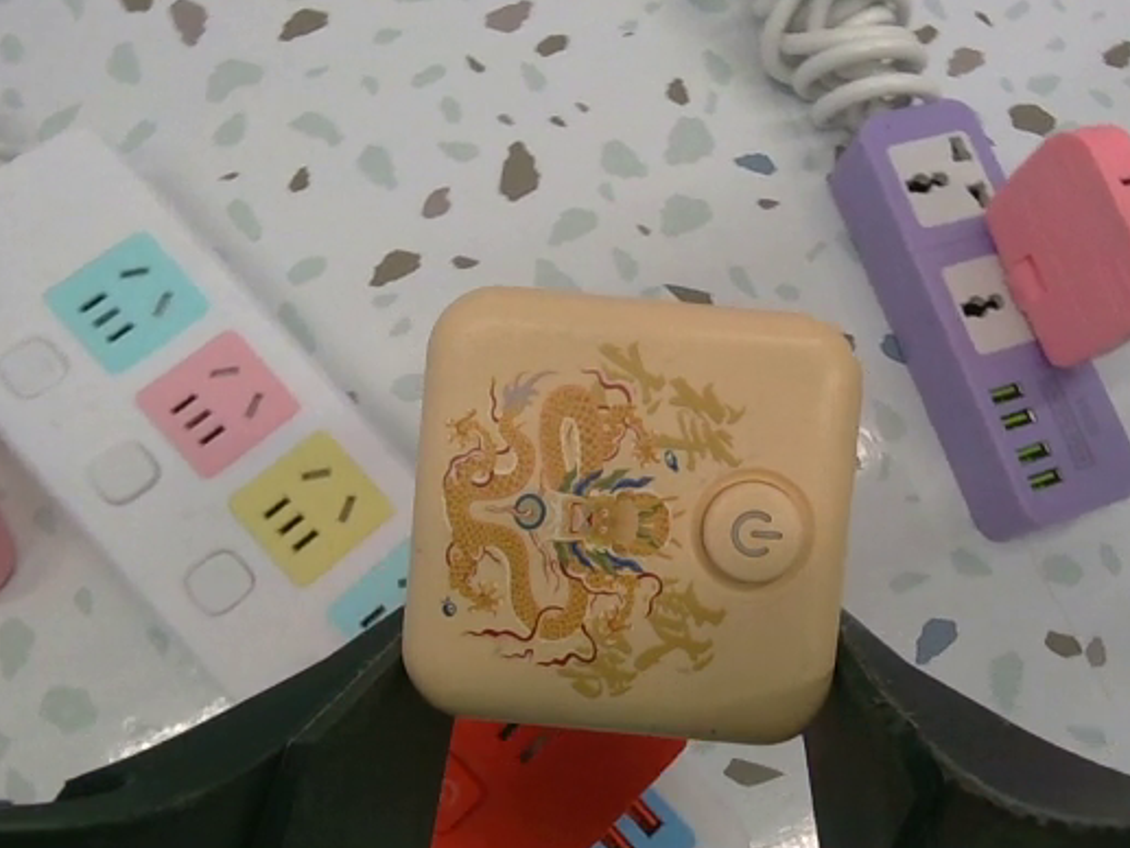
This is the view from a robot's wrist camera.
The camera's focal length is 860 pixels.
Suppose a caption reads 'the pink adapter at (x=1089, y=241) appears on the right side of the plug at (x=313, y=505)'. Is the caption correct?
yes
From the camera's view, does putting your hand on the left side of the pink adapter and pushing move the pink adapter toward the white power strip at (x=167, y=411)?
no
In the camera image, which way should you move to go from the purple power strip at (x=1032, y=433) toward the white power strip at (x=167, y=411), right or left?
left
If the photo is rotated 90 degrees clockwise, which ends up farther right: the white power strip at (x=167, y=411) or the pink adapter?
the pink adapter
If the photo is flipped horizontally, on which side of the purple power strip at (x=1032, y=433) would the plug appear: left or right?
right
